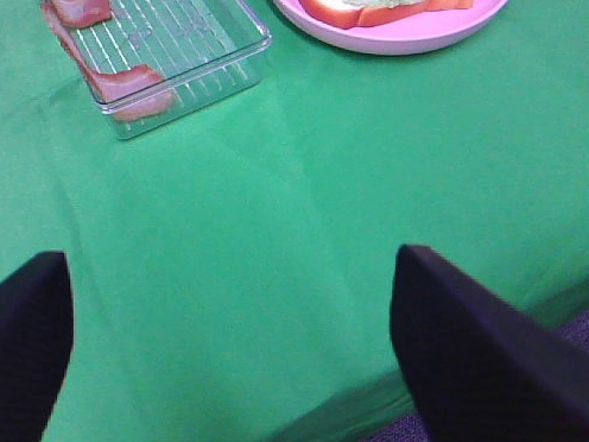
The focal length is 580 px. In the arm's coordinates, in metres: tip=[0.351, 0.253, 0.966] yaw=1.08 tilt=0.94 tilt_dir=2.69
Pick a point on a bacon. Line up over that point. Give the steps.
Bacon: at (80, 10)
Going straight down, the gripper lands at: (244, 434)
Error right in the image ≈ -0.135 m
Error up in the image ≈ 0.326 m
Image right, in the arm's axes = (cos(yaw), sin(yaw)) = (cos(1.08), sin(1.08)) = (0.471, 0.882)
Image up, in the arm's axes = (-sin(yaw), cos(yaw)) = (-0.882, 0.471)
Move = error right · image right + error up · image up = -0.135 · (0.471, 0.882) + 0.326 · (-0.882, 0.471) = (-0.351, 0.034) m
Target = tip + move = (0.351, 0.253) + (-0.351, 0.034) = (0.000, 0.287) m
Length of the move = √((-0.351)² + 0.034²) = 0.353 m
Lined up to begin with (within 0.02 m)? 0.353 ≥ 0.02, so no
